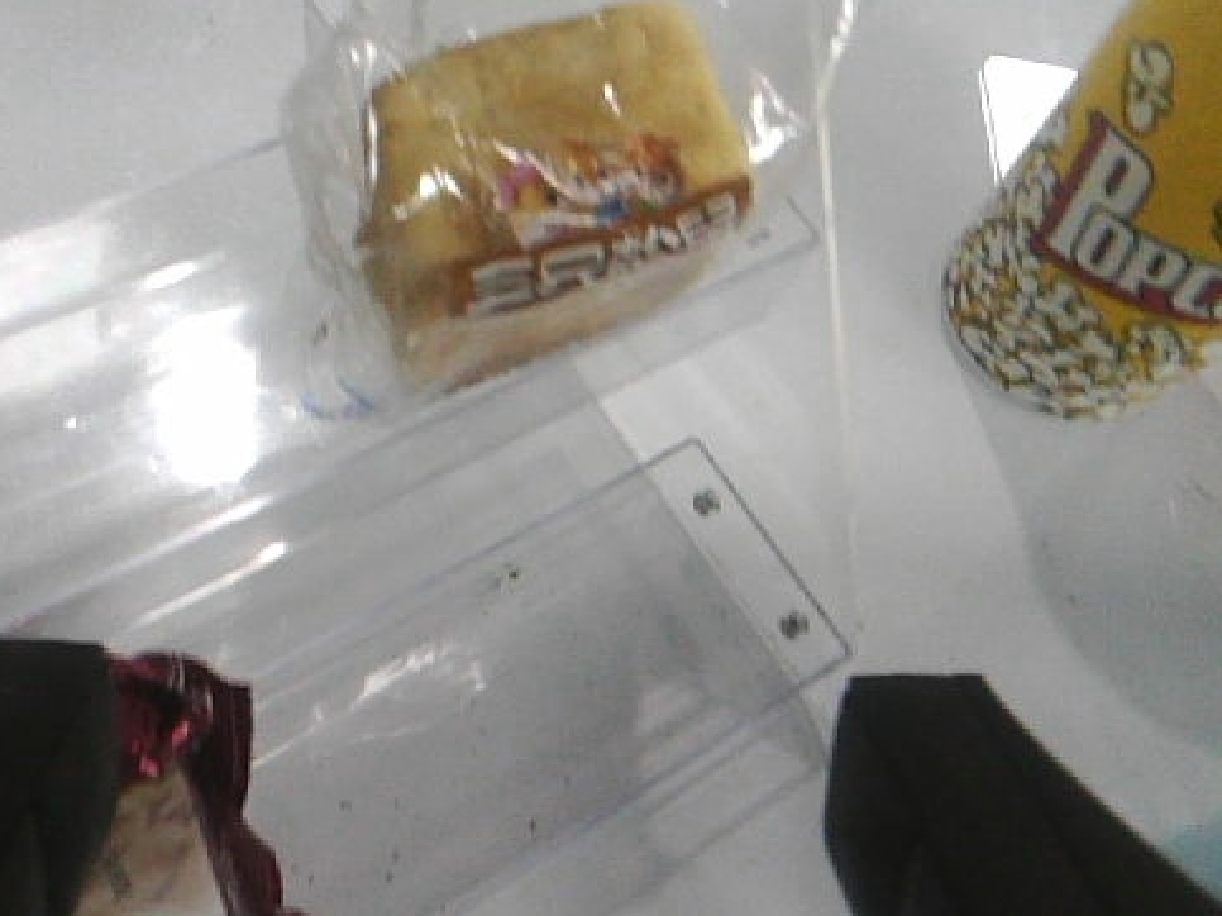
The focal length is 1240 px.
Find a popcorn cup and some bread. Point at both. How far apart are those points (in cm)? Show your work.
Popcorn cup: pixel (1139, 241), depth ~ 37.8 cm
Bread: pixel (560, 165), depth ~ 22.7 cm
Offset across the image ~ 18.3 cm
Depth offset = 37.8 - 22.7 = 15.1 cm
Straight-line distance = sqrt(offset across the image**2 + depth offset**2) = sqrt(18.3**2 + 15.1**2) = 23.7 cm
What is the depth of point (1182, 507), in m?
0.448
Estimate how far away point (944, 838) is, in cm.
8.6
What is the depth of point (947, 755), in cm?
9.5
